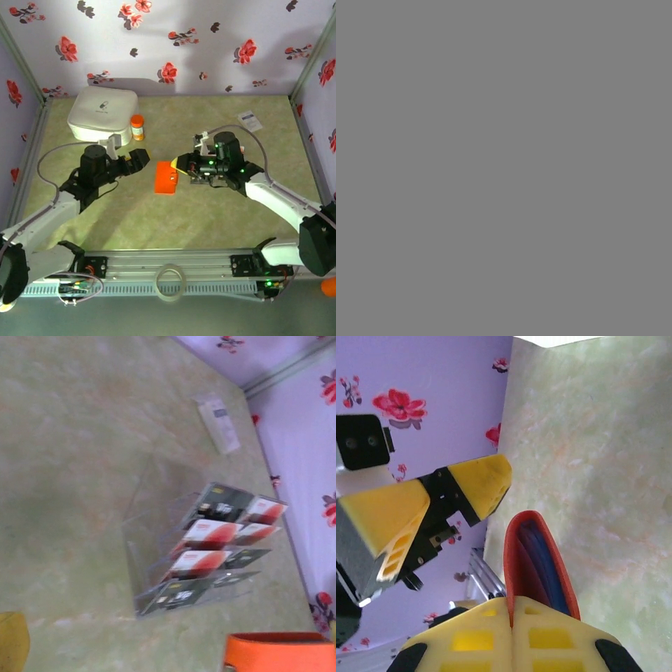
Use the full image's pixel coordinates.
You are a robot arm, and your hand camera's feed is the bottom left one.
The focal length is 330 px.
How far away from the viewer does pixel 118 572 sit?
33.4 cm

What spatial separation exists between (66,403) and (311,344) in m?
0.635

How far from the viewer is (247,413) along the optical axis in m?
0.789

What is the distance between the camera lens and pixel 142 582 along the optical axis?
34.9 cm

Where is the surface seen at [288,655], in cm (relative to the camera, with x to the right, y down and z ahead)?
(4.9, 6.2, 13.3)

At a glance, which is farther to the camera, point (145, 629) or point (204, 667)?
point (204, 667)

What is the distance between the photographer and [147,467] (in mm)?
427

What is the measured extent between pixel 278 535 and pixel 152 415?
381mm

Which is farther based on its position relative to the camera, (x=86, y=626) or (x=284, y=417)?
(x=284, y=417)

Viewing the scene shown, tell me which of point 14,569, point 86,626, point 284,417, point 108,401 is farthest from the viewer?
point 284,417

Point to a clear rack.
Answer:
(147, 524)

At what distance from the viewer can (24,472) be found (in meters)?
0.292

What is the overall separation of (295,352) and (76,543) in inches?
27.79

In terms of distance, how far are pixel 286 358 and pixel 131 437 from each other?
0.545 m

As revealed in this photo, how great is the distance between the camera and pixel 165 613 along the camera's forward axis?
1.192 ft

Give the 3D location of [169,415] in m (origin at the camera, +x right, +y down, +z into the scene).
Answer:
(0.003, -0.137, 0.512)

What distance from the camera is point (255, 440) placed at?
773 mm

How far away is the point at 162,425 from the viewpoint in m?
0.486
